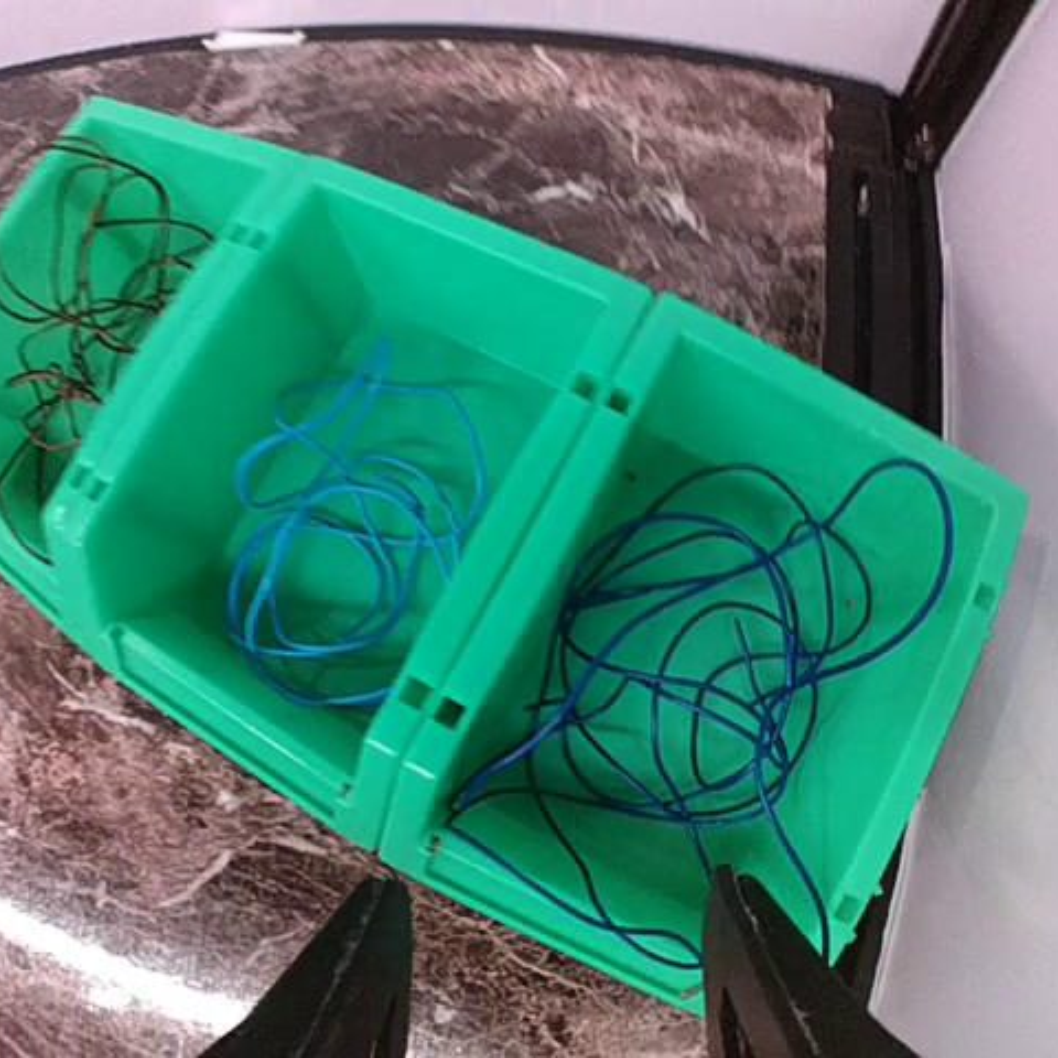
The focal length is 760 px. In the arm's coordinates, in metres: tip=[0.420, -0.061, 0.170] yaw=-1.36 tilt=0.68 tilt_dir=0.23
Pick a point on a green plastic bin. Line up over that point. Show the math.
Green plastic bin: pixel (351, 263)
Where the gripper would land: (564, 792)
Offset right in the picture: about -0.075 m
Offset up in the picture: about 0.180 m
Picture right, in the arm's axes = (cos(yaw), sin(yaw)) = (cos(-1.36), sin(-1.36)) = (0.209, -0.978)
Picture up, in the arm's axes = (-sin(yaw), cos(yaw)) = (0.978, 0.209)
Move = offset right * picture right + offset up * picture up = -0.075 * (0.209, -0.978) + 0.180 * (0.978, 0.209) = (0.160, 0.111) m
New position = tip + move = (0.420, -0.061) + (0.160, 0.111) = (0.580, 0.050) m
Distance to move = sqrt(0.160^2 + 0.111^2) = 0.195 m
Lined up to begin with (within 0.02 m)? 0.195 >= 0.02, so no
